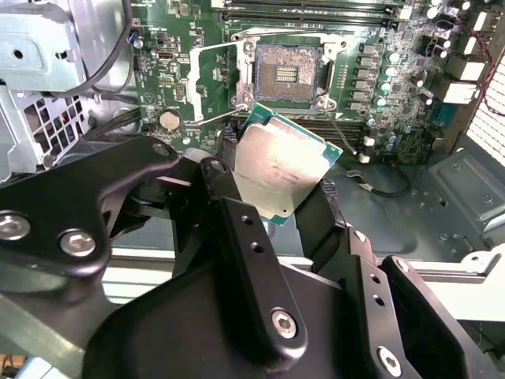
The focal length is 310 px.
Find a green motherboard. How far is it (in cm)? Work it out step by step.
Location: (358, 66)
Edges: (136, 82), (476, 82)
Apparent span = 476 − 136 = 340 px
Actual span ≈ 30.3 cm
Distance from the camera = focal length × actual span / apparent span = 310 × 30.3 / 340 = 27.6 cm
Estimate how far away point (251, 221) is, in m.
0.090
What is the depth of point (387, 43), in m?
0.271
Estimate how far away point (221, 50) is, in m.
0.279
